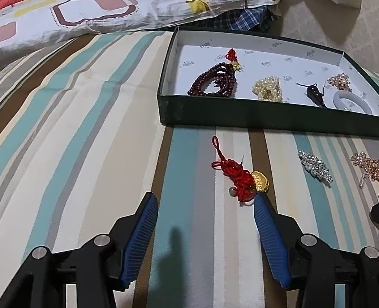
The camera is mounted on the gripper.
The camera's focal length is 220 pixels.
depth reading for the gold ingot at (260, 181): 16.9cm
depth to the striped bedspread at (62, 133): 20.2cm
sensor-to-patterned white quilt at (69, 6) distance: 48.0cm
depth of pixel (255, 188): 16.6cm
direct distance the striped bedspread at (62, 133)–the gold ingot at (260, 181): 19.5cm
